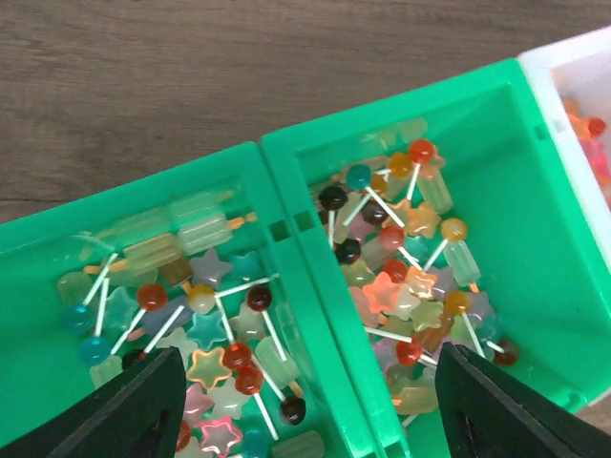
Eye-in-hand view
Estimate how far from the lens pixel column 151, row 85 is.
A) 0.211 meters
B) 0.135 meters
A
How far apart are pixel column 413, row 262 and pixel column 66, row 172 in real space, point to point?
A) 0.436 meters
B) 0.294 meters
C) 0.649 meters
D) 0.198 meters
D
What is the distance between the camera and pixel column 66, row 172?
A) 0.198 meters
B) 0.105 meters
A
